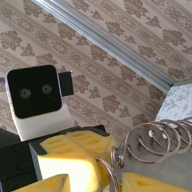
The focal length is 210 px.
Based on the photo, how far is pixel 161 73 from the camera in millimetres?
800

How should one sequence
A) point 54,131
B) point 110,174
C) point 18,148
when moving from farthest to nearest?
point 54,131, point 18,148, point 110,174

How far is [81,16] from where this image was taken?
72.4 cm

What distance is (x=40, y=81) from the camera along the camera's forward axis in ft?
0.588

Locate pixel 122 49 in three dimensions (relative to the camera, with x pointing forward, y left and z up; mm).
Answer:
(769, -94, 170)

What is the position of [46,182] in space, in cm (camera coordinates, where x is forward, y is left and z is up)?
(8.0, 1.9, -3.4)

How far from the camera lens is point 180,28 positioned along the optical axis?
540 mm

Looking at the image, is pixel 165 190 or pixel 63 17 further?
pixel 63 17

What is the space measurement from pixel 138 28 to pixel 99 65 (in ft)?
0.645

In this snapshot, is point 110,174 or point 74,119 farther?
point 74,119

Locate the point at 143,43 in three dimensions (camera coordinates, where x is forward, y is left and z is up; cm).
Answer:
(68.9, -15.4, 17.0)

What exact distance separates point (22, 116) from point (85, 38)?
627 millimetres

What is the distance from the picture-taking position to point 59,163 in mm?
111

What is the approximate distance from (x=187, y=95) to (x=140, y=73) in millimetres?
206

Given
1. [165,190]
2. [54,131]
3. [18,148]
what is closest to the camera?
[165,190]

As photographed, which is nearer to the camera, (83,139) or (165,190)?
(165,190)

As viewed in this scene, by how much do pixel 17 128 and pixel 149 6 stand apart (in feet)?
1.557

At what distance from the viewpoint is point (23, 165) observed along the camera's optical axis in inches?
6.41

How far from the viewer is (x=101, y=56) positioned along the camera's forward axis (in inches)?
30.43

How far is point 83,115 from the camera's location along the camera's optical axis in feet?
2.428

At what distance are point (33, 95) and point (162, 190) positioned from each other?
13.4cm

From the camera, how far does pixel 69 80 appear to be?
7.51 inches
